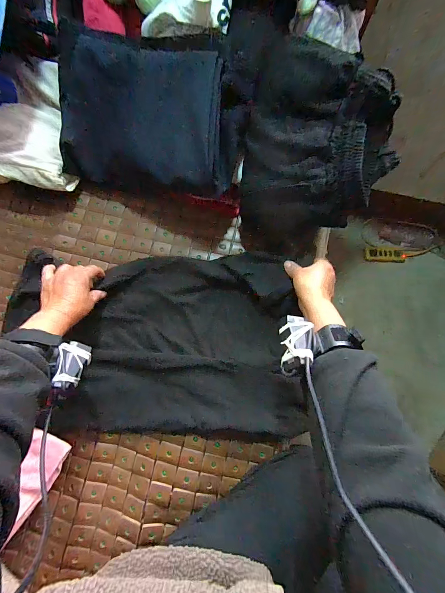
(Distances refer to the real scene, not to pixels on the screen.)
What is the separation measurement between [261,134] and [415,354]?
1287mm

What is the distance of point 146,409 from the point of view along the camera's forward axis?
48.9 cm

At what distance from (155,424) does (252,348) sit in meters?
0.214

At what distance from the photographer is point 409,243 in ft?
4.004

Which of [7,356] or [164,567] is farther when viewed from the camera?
[164,567]

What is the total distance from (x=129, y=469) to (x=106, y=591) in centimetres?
28.2

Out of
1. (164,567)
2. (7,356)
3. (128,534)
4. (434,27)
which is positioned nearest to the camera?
(7,356)

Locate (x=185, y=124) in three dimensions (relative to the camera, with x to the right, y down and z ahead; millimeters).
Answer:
(-67, -310, 502)

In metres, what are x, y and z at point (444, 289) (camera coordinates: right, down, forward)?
(0.976, -0.033, 1.227)

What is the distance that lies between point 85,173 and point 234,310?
1.305 feet

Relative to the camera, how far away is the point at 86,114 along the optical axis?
1.679 feet

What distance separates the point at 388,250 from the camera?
1232 mm

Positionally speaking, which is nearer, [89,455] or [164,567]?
[164,567]

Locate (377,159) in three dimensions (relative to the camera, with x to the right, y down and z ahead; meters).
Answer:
(0.247, -0.218, 0.443)

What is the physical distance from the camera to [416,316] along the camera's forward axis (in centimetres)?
128.4

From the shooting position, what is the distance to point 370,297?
123.2 cm

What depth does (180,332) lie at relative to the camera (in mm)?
501

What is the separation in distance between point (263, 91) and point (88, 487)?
71.1 centimetres

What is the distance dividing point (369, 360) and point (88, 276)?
416 millimetres

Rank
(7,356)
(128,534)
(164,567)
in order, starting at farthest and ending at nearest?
(128,534)
(164,567)
(7,356)

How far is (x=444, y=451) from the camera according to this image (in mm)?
1068

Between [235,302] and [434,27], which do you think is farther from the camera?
[434,27]

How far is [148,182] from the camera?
0.550 m
